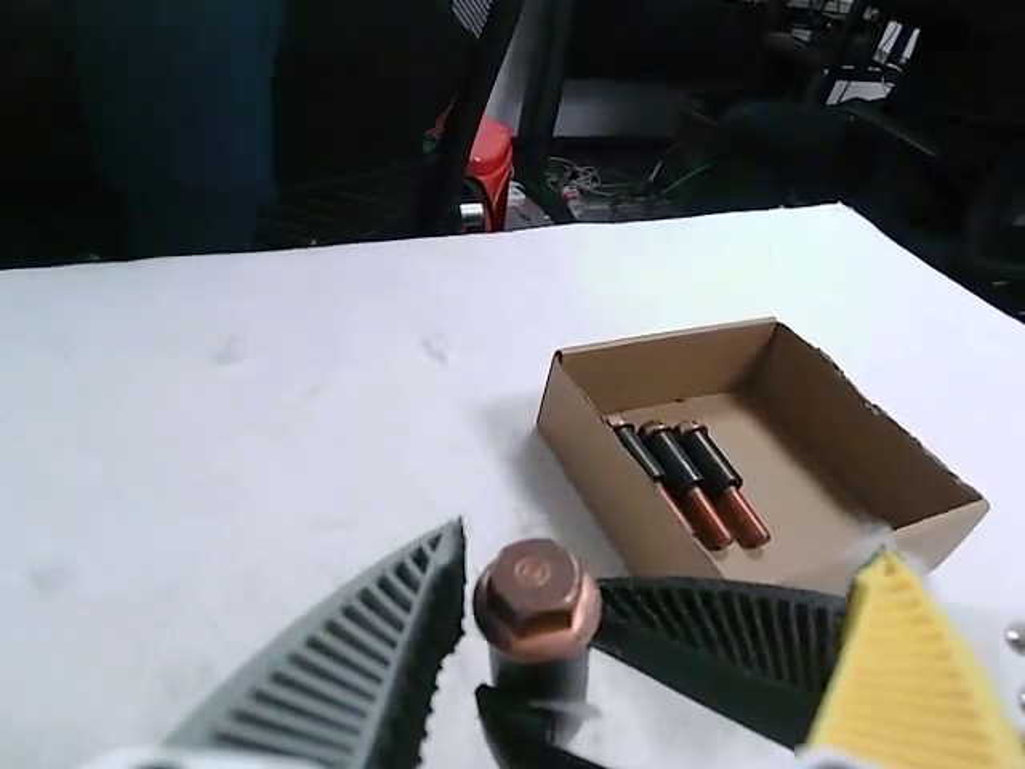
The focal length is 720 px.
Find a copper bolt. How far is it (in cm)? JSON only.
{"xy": [535, 596], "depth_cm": 10.8}
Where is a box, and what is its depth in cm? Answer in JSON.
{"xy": [830, 468], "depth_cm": 39.5}
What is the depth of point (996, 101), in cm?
127.2
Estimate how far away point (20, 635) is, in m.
0.255
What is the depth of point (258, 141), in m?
0.479
